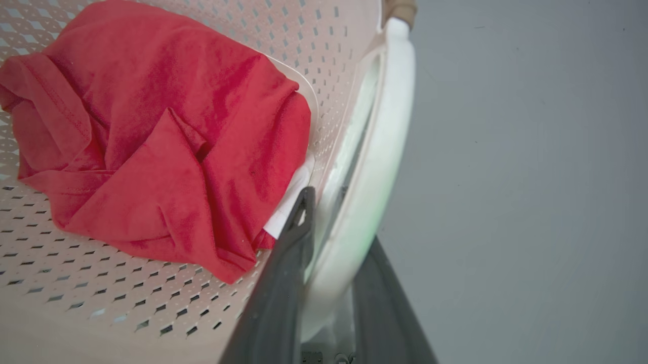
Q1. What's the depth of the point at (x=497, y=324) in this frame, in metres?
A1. Somewhere near 0.379 m.

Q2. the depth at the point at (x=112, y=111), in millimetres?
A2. Around 194 mm.

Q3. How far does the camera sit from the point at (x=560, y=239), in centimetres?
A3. The camera is 39.9 cm from the point at (x=560, y=239).

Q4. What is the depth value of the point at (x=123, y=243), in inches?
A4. Maybe 7.1 in.

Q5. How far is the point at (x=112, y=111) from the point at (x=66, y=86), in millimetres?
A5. It's about 48 mm.

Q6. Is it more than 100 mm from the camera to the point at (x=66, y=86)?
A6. yes

